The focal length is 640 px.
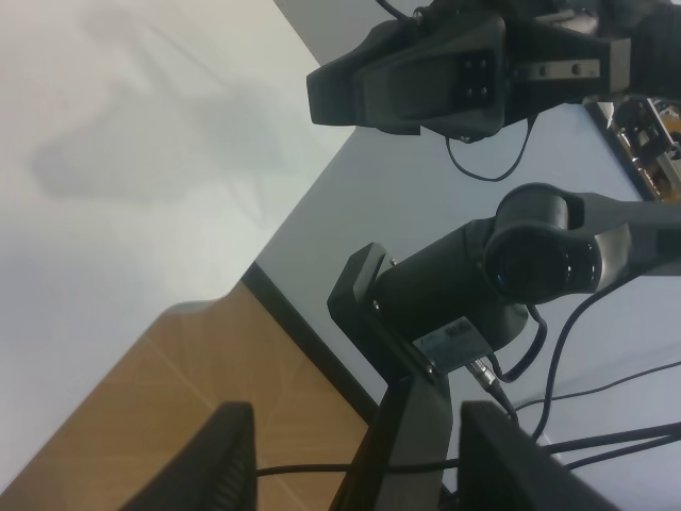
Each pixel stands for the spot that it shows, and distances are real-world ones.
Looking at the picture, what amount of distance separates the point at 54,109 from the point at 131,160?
5.5 centimetres

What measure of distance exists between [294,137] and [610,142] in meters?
0.58

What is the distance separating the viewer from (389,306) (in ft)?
1.63

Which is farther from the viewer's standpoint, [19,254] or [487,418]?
[19,254]

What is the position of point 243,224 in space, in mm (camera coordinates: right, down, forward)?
(-79, -27, 496)

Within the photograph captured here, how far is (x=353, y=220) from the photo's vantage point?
1170mm

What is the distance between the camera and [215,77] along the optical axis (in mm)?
555

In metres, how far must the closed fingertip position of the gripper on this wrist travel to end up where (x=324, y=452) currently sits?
1.24

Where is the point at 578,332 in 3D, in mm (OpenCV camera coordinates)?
(422, 133, 1183)

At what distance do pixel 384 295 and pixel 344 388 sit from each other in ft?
3.12

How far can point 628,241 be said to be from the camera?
1.363ft

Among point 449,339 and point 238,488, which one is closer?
point 238,488

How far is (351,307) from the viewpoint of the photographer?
48.0 centimetres

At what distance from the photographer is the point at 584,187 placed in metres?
1.05

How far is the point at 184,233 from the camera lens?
0.44m

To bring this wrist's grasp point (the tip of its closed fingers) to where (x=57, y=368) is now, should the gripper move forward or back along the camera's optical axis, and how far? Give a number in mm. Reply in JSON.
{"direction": "forward", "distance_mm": 202}

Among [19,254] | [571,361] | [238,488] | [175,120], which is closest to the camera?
[238,488]

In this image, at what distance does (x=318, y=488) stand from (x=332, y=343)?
0.940ft

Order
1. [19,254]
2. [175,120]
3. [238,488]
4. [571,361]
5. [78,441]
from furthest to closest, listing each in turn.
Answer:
[571,361], [78,441], [175,120], [19,254], [238,488]

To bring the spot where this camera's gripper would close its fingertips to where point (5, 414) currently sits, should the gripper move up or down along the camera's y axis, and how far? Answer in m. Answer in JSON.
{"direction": "down", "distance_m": 0.040}

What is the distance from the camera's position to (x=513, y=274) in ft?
1.41

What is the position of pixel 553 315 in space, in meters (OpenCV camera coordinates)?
(0.366, 0.099, 1.144)

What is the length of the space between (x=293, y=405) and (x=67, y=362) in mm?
997

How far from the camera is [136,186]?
0.42 metres

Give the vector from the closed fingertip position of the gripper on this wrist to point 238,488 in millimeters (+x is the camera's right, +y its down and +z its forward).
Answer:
(-21, 7, -19)

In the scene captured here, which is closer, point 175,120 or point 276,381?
point 175,120

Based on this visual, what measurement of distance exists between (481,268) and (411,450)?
13.4 centimetres
